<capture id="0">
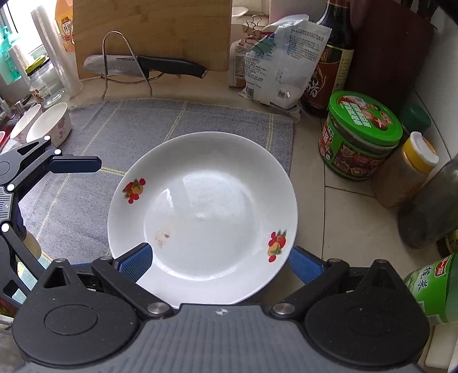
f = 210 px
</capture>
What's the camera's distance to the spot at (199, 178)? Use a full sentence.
The distance from the camera to the spot at (199, 178) is 8.5 inches.
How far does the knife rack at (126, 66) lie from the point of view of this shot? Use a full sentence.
The distance between the lens and the knife rack at (126, 66) is 12.2 inches.
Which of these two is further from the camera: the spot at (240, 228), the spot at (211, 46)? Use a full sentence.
Measured from the camera, the farther of the spot at (240, 228) and the spot at (211, 46) is the spot at (211, 46).
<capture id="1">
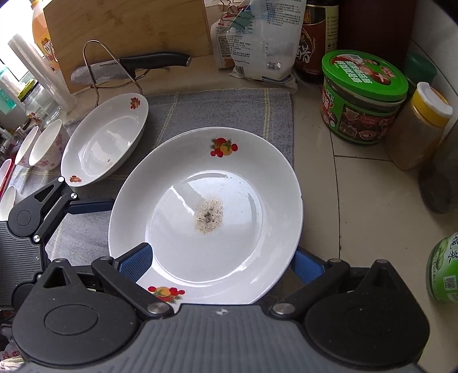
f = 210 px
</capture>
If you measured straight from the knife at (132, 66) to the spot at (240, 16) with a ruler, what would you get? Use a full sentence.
The knife at (132, 66) and the spot at (240, 16) are 7.5 inches apart.
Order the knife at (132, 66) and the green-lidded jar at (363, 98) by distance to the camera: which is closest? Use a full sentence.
Of the knife at (132, 66) and the green-lidded jar at (363, 98), the one in front from the camera's view is the green-lidded jar.
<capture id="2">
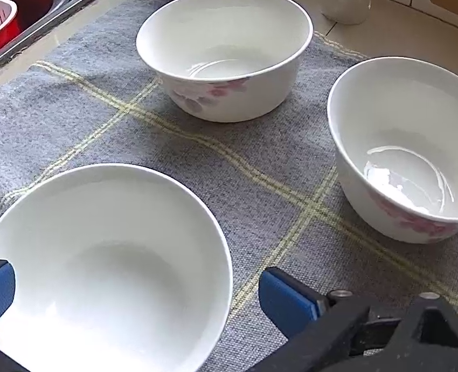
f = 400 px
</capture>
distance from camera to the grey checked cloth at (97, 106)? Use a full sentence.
The estimated depth of the grey checked cloth at (97, 106) from the camera is 10.8 inches.
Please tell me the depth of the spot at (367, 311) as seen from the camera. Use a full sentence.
The distance from the camera to the spot at (367, 311) comes out to 3.6 inches.
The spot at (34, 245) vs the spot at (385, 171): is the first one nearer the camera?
Yes.
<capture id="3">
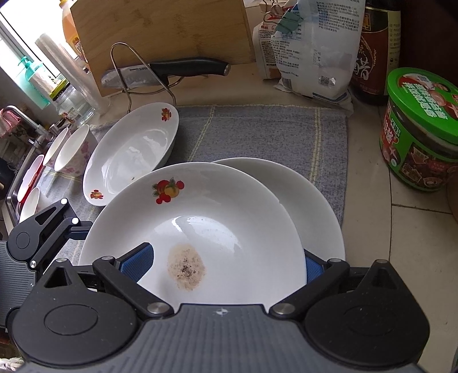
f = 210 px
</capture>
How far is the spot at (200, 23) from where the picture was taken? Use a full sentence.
Along the camera's viewing axis, the spot at (200, 23) is 8.3 inches out.
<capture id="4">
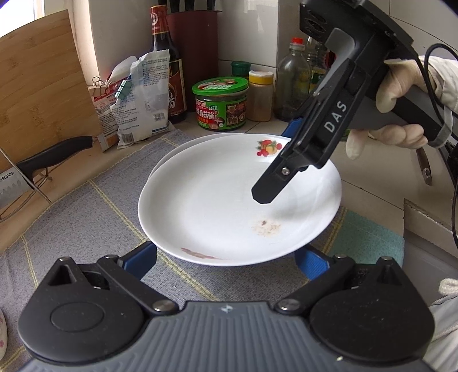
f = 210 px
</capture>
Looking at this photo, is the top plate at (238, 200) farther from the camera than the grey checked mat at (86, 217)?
No.
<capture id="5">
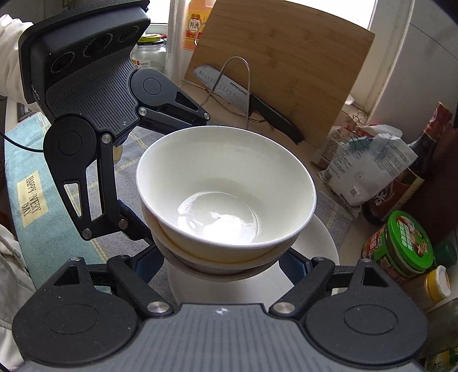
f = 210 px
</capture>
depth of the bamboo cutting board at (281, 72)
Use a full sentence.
The bamboo cutting board at (281, 72) appears at a camera distance of 12.9 inches.
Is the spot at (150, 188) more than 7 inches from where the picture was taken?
No.
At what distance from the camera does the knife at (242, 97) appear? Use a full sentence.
By my estimate, the knife at (242, 97) is 14.8 inches from the camera.
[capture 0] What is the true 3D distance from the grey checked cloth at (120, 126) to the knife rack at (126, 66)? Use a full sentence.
In the real scene, the grey checked cloth at (120, 126) and the knife rack at (126, 66) are separated by 4.8 inches, point to point.
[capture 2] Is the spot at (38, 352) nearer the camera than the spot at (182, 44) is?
Yes.
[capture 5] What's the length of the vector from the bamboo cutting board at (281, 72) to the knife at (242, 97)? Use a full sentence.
The Euclidean distance from the bamboo cutting board at (281, 72) to the knife at (242, 97) measures 3.5 inches.
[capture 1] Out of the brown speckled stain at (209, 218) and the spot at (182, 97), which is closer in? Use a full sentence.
Comparing the brown speckled stain at (209, 218) with the spot at (182, 97), the nearer to the camera is the brown speckled stain at (209, 218).
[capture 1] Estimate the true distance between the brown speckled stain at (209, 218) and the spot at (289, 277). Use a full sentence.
As the crow flies, the brown speckled stain at (209, 218) to the spot at (289, 277) is 3.5 inches.
